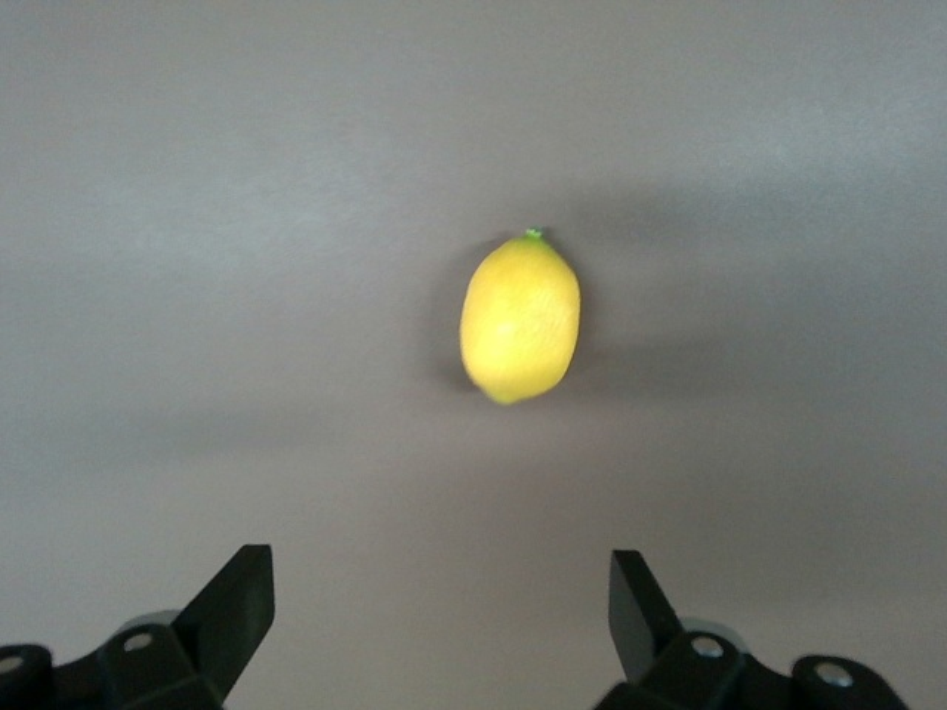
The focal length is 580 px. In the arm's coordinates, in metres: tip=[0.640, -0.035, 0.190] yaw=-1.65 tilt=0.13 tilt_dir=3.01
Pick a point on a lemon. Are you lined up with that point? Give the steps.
Lemon: at (521, 303)
Spot straight below the gripper: (463, 396)
Error right in the picture: about 0.032 m
Error up in the picture: about 0.063 m
Picture right, in the arm's axes = (cos(yaw), sin(yaw)) = (cos(-1.65), sin(-1.65)) = (-0.079, -0.997)
Picture up, in the arm's axes = (-sin(yaw), cos(yaw)) = (0.997, -0.079)
Move = error right * picture right + error up * picture up = 0.032 * (-0.079, -0.997) + 0.063 * (0.997, -0.079) = (0.060, -0.037) m
Goal = tip + move = (0.640, -0.035) + (0.060, -0.037) = (0.700, -0.072) m
Length of the move = sqrt(0.060^2 + (-0.037)^2) = 0.070 m
Lined up (within 0.02 m)? 0.070 >= 0.02, so no
